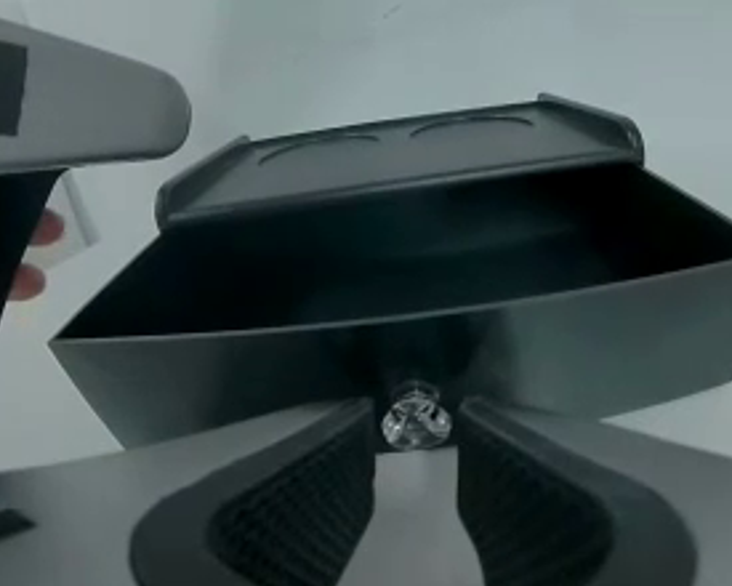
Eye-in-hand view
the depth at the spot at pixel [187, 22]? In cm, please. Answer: 52.3
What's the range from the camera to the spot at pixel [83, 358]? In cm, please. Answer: 13.0
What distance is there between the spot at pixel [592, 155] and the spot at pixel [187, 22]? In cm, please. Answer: 64.8
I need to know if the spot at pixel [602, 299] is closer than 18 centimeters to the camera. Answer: Yep.
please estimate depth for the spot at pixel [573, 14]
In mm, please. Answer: 298
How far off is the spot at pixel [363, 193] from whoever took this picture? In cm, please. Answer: 16.6
